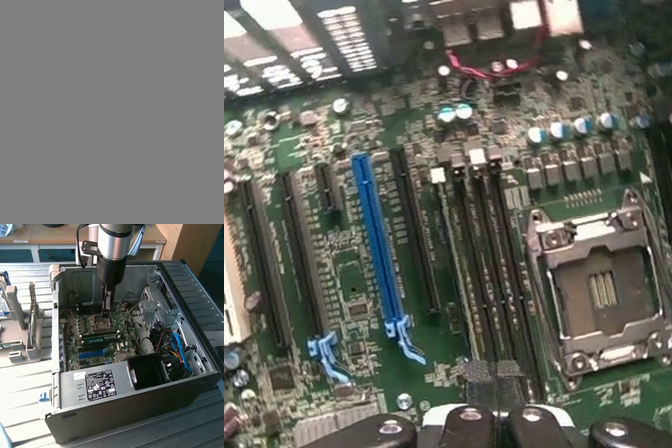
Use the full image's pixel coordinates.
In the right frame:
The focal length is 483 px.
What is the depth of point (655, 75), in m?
0.28
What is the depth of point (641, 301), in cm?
27.2
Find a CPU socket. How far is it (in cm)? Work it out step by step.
Location: (603, 292)
Edges: (584, 217), (619, 364)
Size in pixels = √((619 - 584)² + (364 - 217)²) = 151 px
Actual size ≈ 8.5 cm
Distance = focal length × actual size / size in pixels = 483 × 8.5 / 151 = 27.2 cm
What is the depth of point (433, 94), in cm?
26.8
